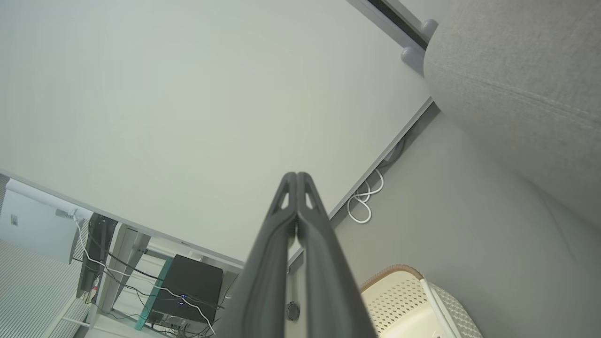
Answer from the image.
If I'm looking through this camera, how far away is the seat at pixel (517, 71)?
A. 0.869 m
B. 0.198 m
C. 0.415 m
B.

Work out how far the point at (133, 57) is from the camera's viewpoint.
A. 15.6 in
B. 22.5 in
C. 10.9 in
B.

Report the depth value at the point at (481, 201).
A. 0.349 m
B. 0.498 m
B.

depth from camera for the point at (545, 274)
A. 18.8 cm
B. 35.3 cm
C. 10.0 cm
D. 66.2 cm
B.

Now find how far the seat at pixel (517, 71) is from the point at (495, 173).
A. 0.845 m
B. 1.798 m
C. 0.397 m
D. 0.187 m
C.

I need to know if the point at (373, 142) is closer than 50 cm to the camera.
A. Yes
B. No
B.

